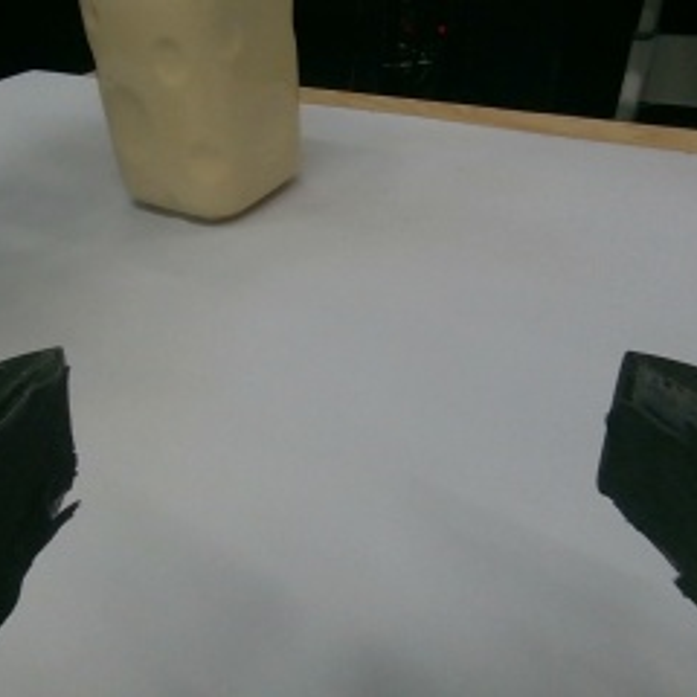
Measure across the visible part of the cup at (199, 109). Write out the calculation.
Actual size ≈ 9.8 cm
Edges: (106, 113), (298, 106)
Size in pixels = √((298 − 106)² + (113 − 106)²) = 192 px
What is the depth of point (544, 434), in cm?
19.5
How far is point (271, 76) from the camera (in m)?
0.31
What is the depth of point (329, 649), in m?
0.15
